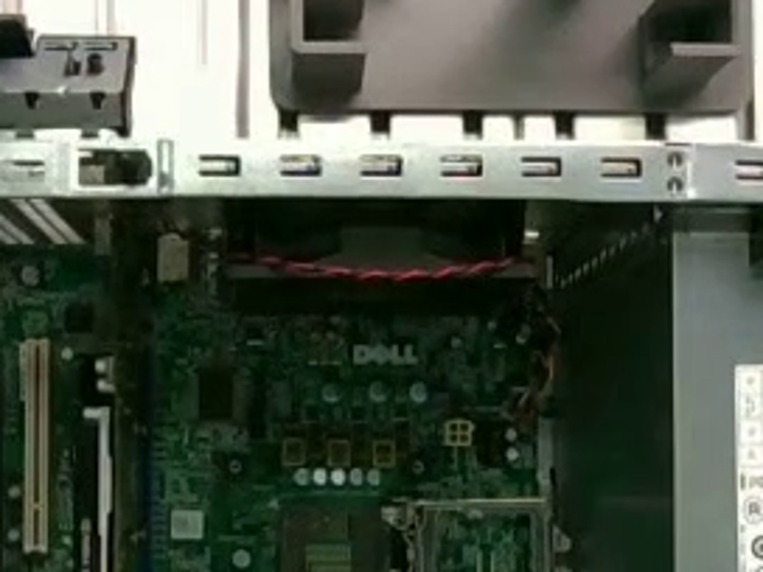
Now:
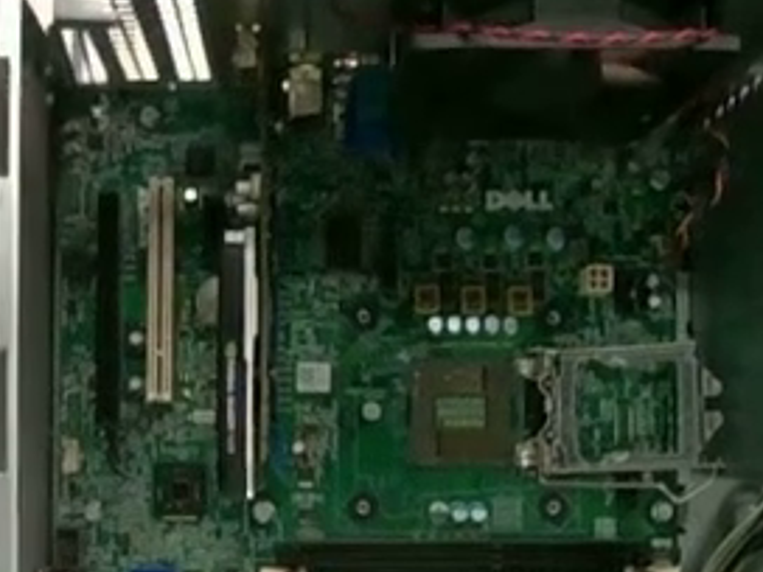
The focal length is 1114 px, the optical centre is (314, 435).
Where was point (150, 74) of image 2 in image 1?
[25, 240]
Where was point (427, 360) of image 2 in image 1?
[296, 508]
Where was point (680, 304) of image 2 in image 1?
[542, 451]
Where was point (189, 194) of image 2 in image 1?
[66, 353]
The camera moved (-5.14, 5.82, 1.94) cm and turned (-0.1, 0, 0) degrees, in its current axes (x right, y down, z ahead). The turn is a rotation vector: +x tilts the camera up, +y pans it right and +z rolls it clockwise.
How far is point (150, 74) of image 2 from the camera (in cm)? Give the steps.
Same point in image 1: (25, 240)
Lens distortion: small
Corrected for the turn = (25, 240) rotated by (0.1, 0, 0) degrees = (25, 238)
Disparity in y = 238 − 74 = 164 px
Pixels from centre = 238 − 435 = -197 px
Depth = (focal length × move down − pixels from centre × move ahead) / disparity = (1114 × 5.82 − (-197) × 1.94) / 164 = (6483.48 − (-382.18)) / 164 = 6865.66 / 164 = 41.9 cm
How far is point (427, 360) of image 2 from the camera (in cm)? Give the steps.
Same point in image 1: (296, 508)
Lens distortion: small
Corrected for the turn = (296, 508) rotated by (0.1, 0, 0) degrees = (296, 506)
Disparity in y = 506 − 360 = 146 px
Pixels from centre = 506 − 435 = 71 px
Depth = (focal length × move down − pixels from centre × move ahead) / disparity = (1114 × 5.82 − 71 × 1.94) / 146 = (6483.48 − 137.74) / 146 = 6345.74 / 146 = 43.5 cm
